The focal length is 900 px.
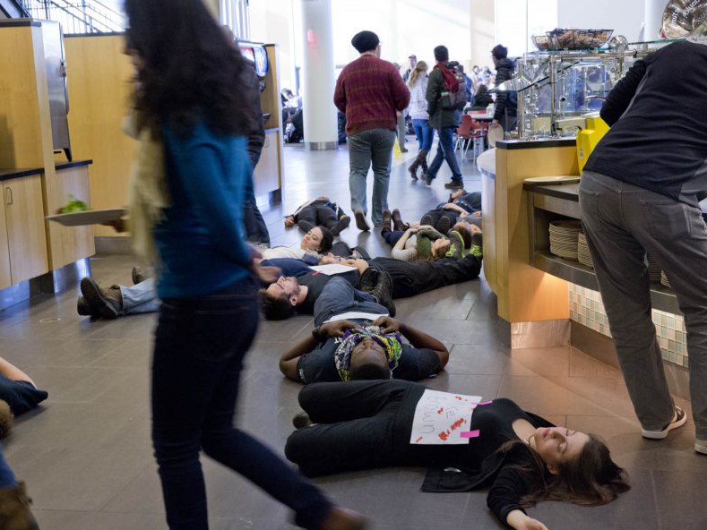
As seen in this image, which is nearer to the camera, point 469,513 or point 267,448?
point 267,448

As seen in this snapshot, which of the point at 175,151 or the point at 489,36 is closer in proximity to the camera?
the point at 175,151

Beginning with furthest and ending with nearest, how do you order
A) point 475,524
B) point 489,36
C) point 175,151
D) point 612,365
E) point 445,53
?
point 489,36 → point 445,53 → point 612,365 → point 475,524 → point 175,151

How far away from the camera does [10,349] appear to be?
16.5 feet

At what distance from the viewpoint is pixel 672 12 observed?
15.2 ft

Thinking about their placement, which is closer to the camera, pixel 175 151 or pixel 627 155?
pixel 175 151

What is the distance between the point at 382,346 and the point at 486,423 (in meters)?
0.95

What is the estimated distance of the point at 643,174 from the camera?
3064 millimetres

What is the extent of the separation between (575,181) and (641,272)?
1256 millimetres

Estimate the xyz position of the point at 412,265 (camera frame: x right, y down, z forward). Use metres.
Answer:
(0.40, 0.00, 6.10)

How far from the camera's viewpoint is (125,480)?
3.23m

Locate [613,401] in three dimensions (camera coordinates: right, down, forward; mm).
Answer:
(1112, 585, 3851)

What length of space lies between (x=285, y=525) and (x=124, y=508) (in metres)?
0.58

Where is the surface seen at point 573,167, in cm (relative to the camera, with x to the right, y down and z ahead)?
(114, -50, 466)

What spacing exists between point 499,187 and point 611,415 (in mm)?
1468

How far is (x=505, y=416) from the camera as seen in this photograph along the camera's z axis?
3076 millimetres

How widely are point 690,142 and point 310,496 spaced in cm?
177

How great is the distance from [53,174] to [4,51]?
2.97ft

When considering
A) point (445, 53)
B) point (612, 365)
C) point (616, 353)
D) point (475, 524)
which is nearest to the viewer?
point (475, 524)

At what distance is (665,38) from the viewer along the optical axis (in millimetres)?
4648

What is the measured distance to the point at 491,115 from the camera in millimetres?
13150

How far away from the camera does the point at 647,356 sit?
3343 mm

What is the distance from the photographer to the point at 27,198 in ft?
20.4
